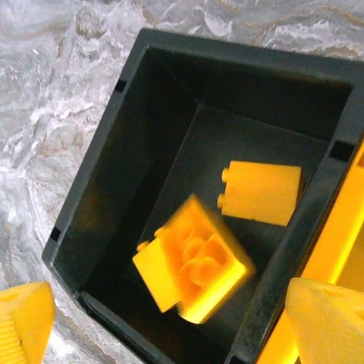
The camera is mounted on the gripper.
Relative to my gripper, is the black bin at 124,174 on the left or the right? Left.
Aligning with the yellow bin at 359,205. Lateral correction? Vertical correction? Right by 6.6 centimetres / up by 2.1 centimetres.
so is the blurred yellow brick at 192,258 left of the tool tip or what Nope.
